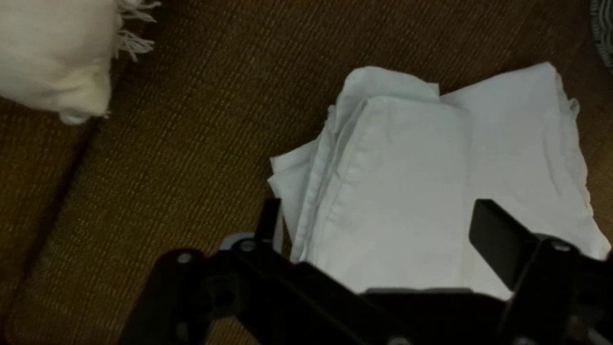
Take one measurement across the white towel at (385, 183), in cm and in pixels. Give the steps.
True span ≈ 25.6 cm
Edges: (271, 186), (585, 179)
Span in the image = √((585 − 271)² + (186 − 179)²) = 314 px
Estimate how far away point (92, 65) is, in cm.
17.5
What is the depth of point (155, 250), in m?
0.262
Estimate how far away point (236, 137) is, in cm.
25.3
